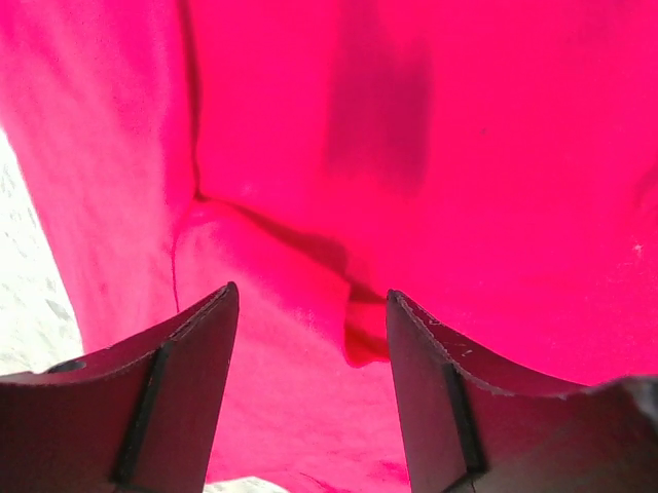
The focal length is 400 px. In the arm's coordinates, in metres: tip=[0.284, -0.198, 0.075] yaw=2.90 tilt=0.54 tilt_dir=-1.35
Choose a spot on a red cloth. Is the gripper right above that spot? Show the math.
Red cloth: at (323, 154)
Spot straight below the gripper: (348, 238)
Error right in the image: about -0.013 m
Error up in the image: about 0.041 m
Image right, in the arm's axes = (cos(yaw), sin(yaw)) = (cos(2.90), sin(2.90)) = (-0.971, 0.239)
Image up, in the arm's axes = (-sin(yaw), cos(yaw)) = (-0.239, -0.971)
Move = error right * image right + error up * image up = -0.013 * (-0.971, 0.239) + 0.041 * (-0.239, -0.971) = (0.003, -0.043) m
Target = tip + move = (0.284, -0.198) + (0.003, -0.043) = (0.287, -0.241) m
Length of the move = sqrt(0.003^2 + (-0.043)^2) = 0.043 m
Lined up (within 0.02 m)? 0.043 >= 0.02, so no
